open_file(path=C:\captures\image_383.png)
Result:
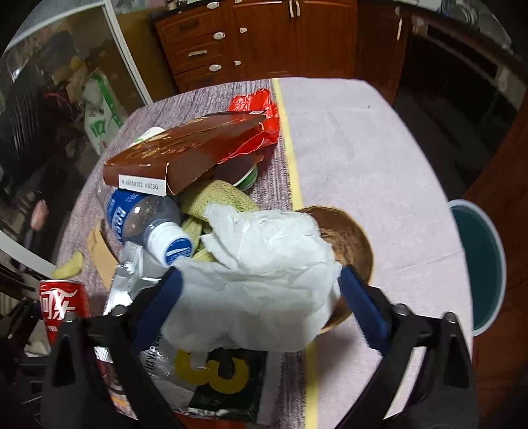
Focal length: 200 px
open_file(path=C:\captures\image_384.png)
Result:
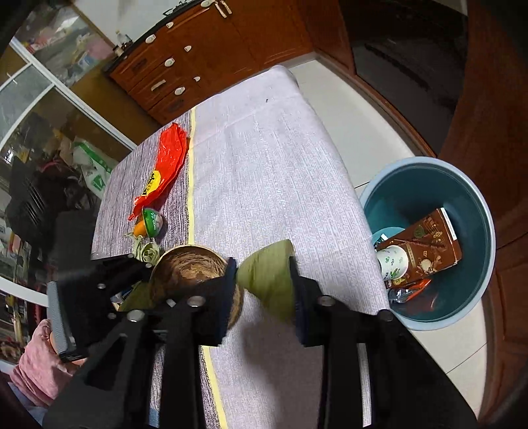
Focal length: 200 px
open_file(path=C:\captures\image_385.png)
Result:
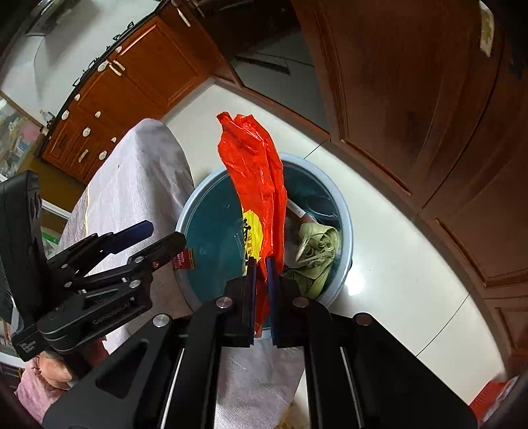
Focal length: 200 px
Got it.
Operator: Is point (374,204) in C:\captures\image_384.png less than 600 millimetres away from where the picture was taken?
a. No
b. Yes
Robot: b
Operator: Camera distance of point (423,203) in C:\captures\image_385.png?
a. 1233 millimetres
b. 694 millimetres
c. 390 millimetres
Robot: c
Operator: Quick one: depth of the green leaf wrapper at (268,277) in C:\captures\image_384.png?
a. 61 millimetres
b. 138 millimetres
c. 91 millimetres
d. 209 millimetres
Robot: b
